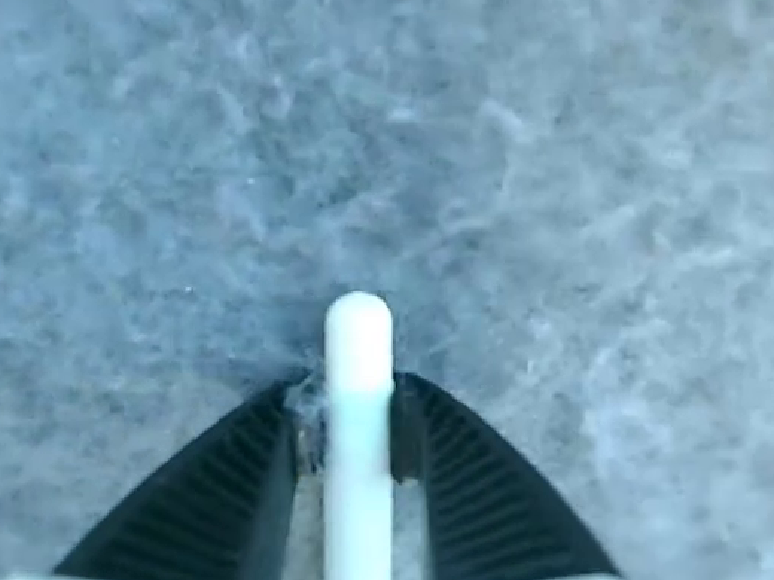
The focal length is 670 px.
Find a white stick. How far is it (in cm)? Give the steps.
Location: (360, 348)
Edge pixels: (326, 455), (389, 455)
Size in the image = 389 − 326 = 63 px
Real size ≈ 1.2 cm
Depth = focal length × real size / size in the image = 670 × 1.2 / 63 = 12.8 cm
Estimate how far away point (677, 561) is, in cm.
14.4
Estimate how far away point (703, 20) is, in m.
0.124
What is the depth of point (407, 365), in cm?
13.2
